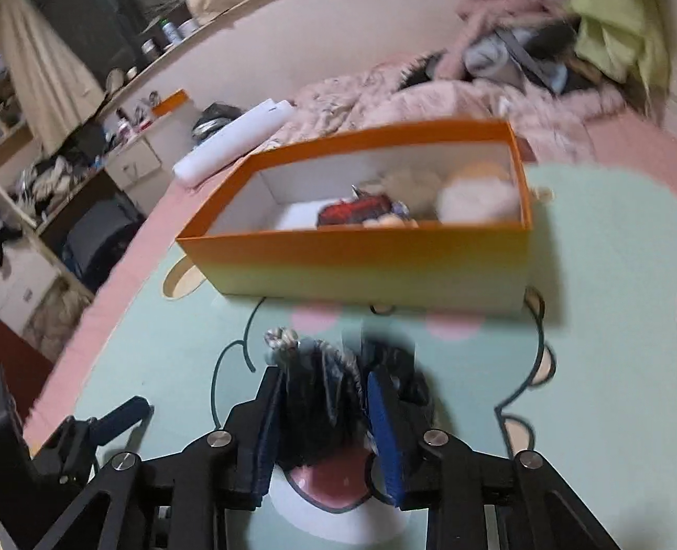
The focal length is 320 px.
Q: Would you say the red-and-black packet near x=355, y=209 sits under 10 centimetres away from the camera?
(A) No
(B) Yes
A: A
Q: What is the depth value of the point at x=338, y=190?
(A) 30 centimetres
(B) 51 centimetres
A: A
Q: Compute the depth of the point at x=193, y=152 in camera coordinates.
(A) 110 centimetres
(B) 58 centimetres
(C) 31 centimetres
A: A
Q: From the camera's point of view, which is nearer: the point at x=280, y=81 or the point at x=401, y=256?
(A) the point at x=401, y=256
(B) the point at x=280, y=81
A: A
Q: Based on this photo, what's the distance between the red-and-black packet near x=355, y=209 and the point at x=338, y=190?
(A) 7 centimetres
(B) 5 centimetres
A: A
Q: Answer this for the image: the point at x=211, y=440 closer to the camera than the point at x=177, y=89?
(A) Yes
(B) No
A: A
Q: Guess how far the point at x=203, y=78 is from the lens.
(A) 76 centimetres
(B) 127 centimetres
A: B
Q: Estimate the real-world distance between the point at x=401, y=256 and the point at x=193, y=152.
(A) 121 centimetres
(B) 66 centimetres
(C) 20 centimetres
(D) 36 centimetres
A: A
